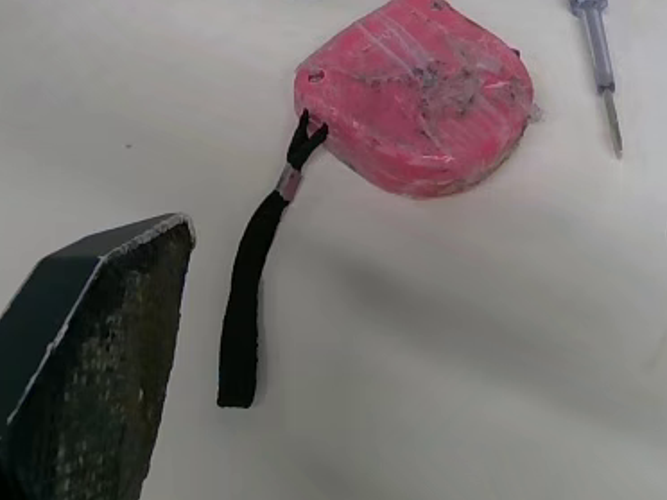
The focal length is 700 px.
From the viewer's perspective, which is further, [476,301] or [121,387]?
[476,301]

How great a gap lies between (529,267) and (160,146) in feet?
0.353

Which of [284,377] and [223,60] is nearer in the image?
[284,377]

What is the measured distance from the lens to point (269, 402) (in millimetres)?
158

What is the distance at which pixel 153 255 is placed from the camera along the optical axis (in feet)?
0.285

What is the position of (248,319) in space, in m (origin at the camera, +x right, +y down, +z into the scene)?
(-0.020, 0.016, 0.167)

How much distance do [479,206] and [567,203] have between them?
0.084 feet

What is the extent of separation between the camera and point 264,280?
0.177m

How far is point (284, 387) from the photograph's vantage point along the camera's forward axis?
0.160m

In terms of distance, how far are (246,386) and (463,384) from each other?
4.9 cm

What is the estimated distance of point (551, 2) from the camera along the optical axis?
24.6 centimetres

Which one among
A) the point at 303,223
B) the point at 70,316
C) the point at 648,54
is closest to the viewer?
the point at 70,316

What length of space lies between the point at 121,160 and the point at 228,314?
0.198 feet

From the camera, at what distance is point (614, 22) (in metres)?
0.241

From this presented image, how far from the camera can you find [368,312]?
6.81 inches

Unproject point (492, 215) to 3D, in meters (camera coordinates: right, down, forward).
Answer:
(0.044, -0.009, 0.192)

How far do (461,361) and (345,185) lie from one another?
0.060 metres

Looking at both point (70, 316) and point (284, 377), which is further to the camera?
point (284, 377)

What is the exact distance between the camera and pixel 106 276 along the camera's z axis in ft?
0.241

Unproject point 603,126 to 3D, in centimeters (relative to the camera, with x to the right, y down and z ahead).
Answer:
(8.4, -3.9, 21.4)

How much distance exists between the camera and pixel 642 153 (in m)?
0.207

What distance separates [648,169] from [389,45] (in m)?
0.085

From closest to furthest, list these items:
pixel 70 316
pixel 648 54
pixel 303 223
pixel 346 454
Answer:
pixel 70 316 < pixel 346 454 < pixel 303 223 < pixel 648 54
